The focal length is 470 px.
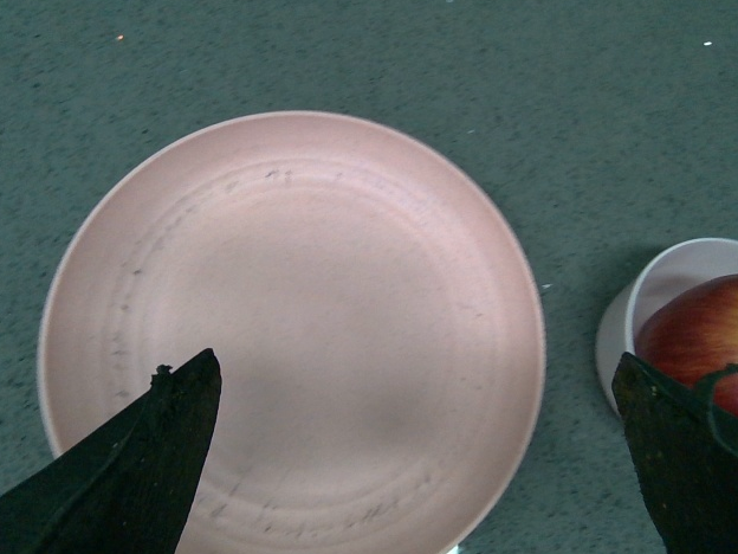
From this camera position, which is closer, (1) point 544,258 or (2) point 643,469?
(2) point 643,469

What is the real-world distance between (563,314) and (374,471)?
137 millimetres

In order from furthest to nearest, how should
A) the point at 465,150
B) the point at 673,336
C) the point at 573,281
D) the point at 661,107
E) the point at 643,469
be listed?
the point at 661,107 > the point at 465,150 > the point at 573,281 > the point at 673,336 > the point at 643,469

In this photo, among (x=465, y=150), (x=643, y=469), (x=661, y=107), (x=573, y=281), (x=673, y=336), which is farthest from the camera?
(x=661, y=107)

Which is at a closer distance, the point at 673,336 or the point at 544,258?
the point at 673,336

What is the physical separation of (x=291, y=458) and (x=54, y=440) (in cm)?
9.6

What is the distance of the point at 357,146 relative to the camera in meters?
0.26

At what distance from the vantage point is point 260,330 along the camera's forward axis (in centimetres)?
23.0

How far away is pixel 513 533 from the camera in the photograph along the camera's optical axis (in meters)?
0.23

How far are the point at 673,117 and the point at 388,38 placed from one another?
8.27 inches

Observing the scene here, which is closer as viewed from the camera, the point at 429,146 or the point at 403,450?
the point at 403,450

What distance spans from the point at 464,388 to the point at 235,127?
17.5 cm

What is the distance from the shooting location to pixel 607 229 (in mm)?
291

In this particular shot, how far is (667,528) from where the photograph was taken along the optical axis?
8.4cm

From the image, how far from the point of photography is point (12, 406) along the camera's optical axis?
0.21 metres

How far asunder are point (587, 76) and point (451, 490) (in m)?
0.29

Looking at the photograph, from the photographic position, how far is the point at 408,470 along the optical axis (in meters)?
0.22

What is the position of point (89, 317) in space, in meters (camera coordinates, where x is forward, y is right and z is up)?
(0.212, -0.127, -0.018)

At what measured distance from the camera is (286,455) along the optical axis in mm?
215

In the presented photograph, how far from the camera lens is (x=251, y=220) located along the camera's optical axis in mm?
246

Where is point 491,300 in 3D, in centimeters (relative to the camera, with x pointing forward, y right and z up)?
(24.5, 6.4, -1.2)

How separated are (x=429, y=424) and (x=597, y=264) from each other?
14.3 centimetres

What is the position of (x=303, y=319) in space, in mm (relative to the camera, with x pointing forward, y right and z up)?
(235, -33, -21)
